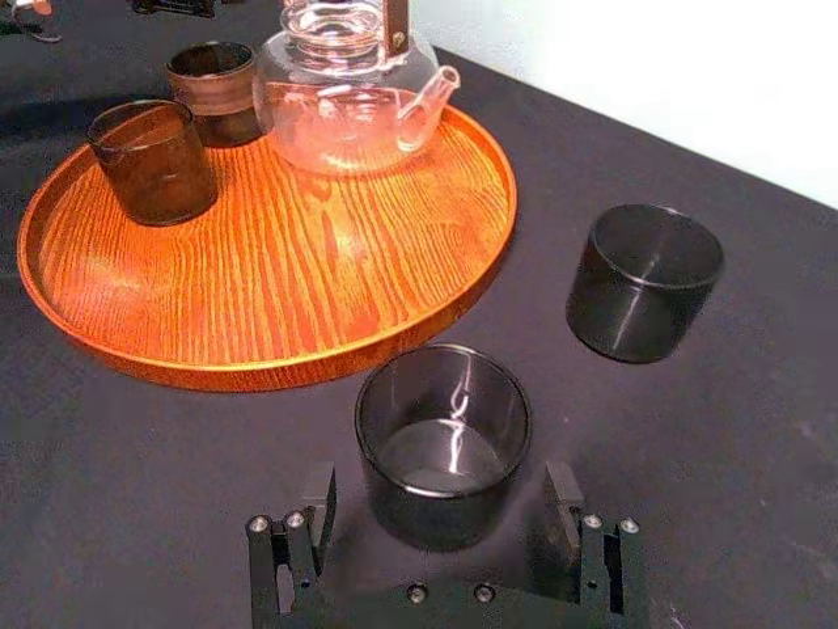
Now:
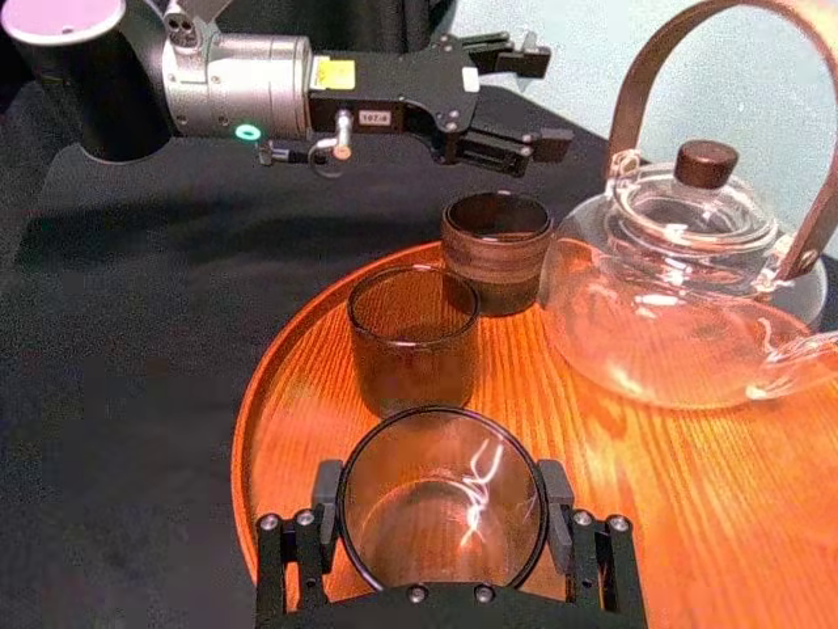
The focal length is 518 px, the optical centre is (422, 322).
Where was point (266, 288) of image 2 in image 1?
[22, 162]
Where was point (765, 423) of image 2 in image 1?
[422, 172]
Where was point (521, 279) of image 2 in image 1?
[242, 107]
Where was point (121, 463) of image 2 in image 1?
out of view
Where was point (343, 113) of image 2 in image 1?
out of view
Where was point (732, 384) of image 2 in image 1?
[387, 143]
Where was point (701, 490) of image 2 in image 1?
[377, 215]
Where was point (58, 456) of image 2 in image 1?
out of view
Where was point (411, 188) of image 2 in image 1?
[153, 63]
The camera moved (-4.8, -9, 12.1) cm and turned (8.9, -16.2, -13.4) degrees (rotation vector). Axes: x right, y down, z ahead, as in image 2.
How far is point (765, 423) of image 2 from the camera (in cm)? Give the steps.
In image 1: (422, 172)
Lens distortion: small
Corrected for the turn = (422, 172) rotated by (-8.9, 16.2, 13.4) degrees = (596, 272)
Shift in x = 596 - 765 = -169 px
Pixels from centre = 596 - 422 = 174 px
Depth = (focal length * move right - pixels from centre * move ahead) / shift = (518 * (-4.8) - 174 * 12.1) / (-169) = (-2486.4 - 2105.4) / (-169) = -4591.8 / (-169) = 27.2 cm
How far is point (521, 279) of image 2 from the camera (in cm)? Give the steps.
In image 1: (242, 107)
Lens distortion: small
Corrected for the turn = (242, 107) rotated by (-8.9, 16.2, 13.4) degrees = (439, 187)
Shift in y = 187 - 279 = -92 px
Pixels from centre = 187 - 322 = -135 px
Depth = (focal length * move down - pixels from centre * move ahead) / shift = (518 * (-9) - (-135) * 12.1) / (-92) = (-4662 - (-1633.5)) / (-92) = -3028.5 / (-92) = 32.9 cm
